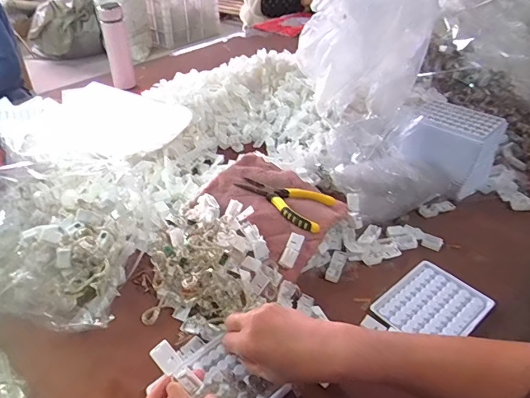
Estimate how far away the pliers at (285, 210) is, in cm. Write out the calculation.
Edge pixels: (235, 183), (337, 203)
Real size across the view: about 16.9 cm
Size in the image = sqrt((337 - 235)^2 + (203 - 183)^2) = 104 px
Focal length: about 400 px
Depth = focal length * real size / size in the image = 400 * 16.9 / 104 = 65.0 cm
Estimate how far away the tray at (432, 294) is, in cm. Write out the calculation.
Edge pixels: (392, 286), (471, 333)
Real size across the view: about 11.9 cm
Size in the image = sqrt((471 - 392)^2 + (333 - 286)^2) = 92 px
Depth = focal length * real size / size in the image = 400 * 11.9 / 92 = 51.7 cm
